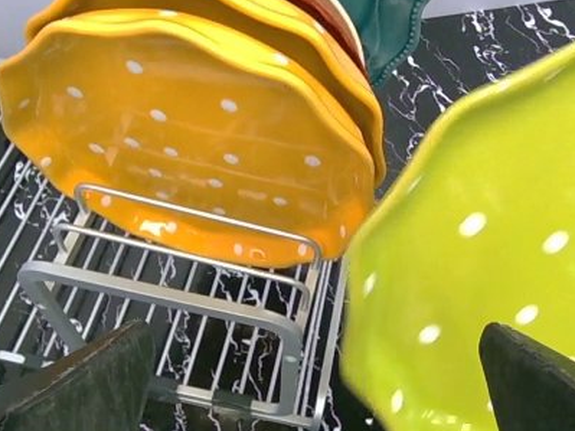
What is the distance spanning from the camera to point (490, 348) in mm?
137

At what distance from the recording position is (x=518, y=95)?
16.3 cm

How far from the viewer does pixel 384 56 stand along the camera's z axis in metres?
0.39

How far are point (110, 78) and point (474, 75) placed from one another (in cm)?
61.6

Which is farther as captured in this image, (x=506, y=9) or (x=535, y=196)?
(x=506, y=9)

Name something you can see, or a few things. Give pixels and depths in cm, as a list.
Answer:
- dish rack [199, 301]: 28.6 cm

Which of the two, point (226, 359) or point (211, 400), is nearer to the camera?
point (211, 400)

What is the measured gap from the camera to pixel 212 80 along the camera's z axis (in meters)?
0.24

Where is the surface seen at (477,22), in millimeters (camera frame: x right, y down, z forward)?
(280, -283, 829)

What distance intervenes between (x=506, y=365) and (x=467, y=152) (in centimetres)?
7.4

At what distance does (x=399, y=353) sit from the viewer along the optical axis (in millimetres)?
209

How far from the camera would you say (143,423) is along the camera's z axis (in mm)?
482

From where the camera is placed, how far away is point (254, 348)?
0.53 metres

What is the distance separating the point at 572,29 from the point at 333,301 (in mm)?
605

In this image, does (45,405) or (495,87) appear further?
(495,87)

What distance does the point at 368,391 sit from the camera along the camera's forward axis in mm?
205

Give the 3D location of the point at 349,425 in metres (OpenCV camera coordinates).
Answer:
(0.056, 0.190, 0.490)

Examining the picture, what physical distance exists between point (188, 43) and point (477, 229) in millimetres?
129
